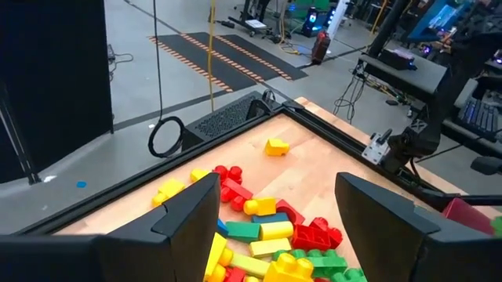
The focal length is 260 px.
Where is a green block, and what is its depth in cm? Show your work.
Position in the image: (243, 230)
Edge pixels: (228, 230), (258, 233)
Size in pixels = sqrt((258 - 228)^2 + (233 - 230)^2) = 30 px
Physical size: about 5.3 cm
Depth = focal length * physical size / size in pixels = 260 * 5.3 / 30 = 45.9 cm
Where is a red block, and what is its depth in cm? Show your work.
Position in the image: (283, 207)
Edge pixels: (277, 203), (301, 223)
Size in pixels = sqrt((301 - 277)^2 + (223 - 203)^2) = 31 px
Physical size: about 5.9 cm
Depth = focal length * physical size / size in pixels = 260 * 5.9 / 31 = 49.5 cm
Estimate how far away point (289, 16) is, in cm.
451.9
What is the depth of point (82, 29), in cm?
121.1
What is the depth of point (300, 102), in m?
0.934
